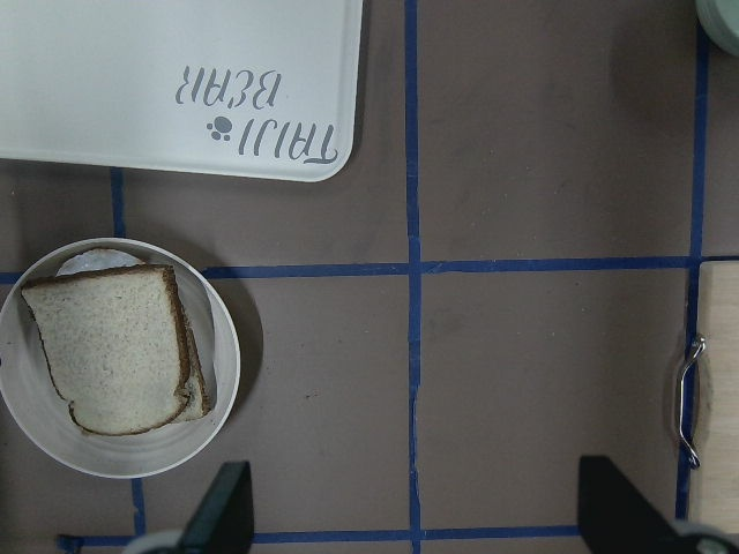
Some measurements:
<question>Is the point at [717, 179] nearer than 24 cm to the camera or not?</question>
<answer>no</answer>
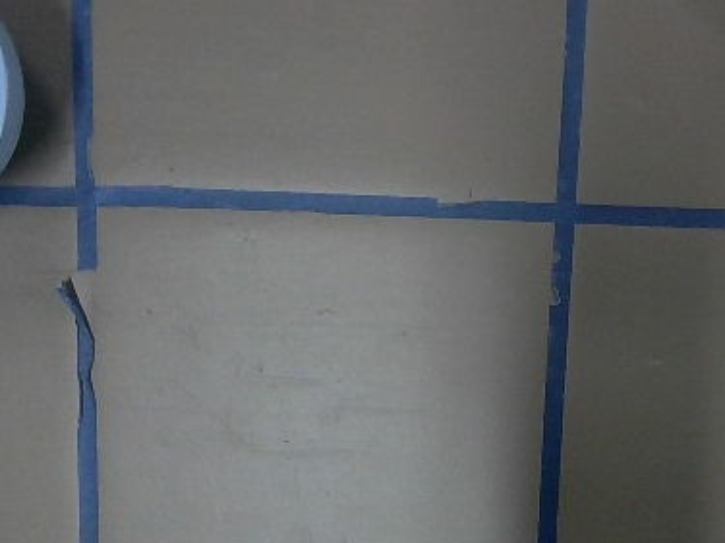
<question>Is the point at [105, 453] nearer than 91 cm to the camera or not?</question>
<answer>yes</answer>
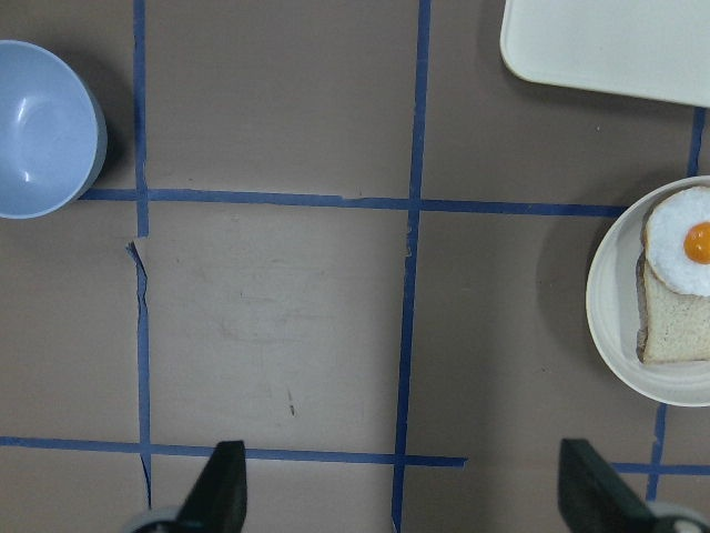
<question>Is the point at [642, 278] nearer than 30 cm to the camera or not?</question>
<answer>no</answer>
